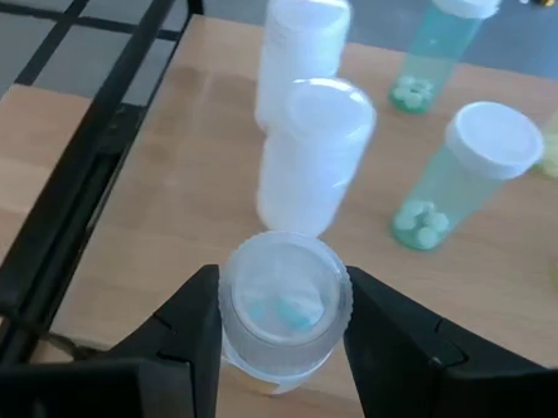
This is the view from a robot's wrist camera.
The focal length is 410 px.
Estimate the distance that separates the shelf at (213, 239) and the white bottle at (285, 301). [mm]
77 millimetres or so.
Camera-to-white bottle at (285, 301) range in mm?
Estimated at 96 millimetres.
Estimate depth: the shelf at (213, 239). [mm]
167 millimetres from the camera.
Give me the range from the camera to pixel (216, 197). [mm]
The camera is 178 millimetres from pixel (216, 197).
Measure how far pixel (495, 144) and pixel (416, 68) are from each other. [mm]
Approximately 82 millimetres.
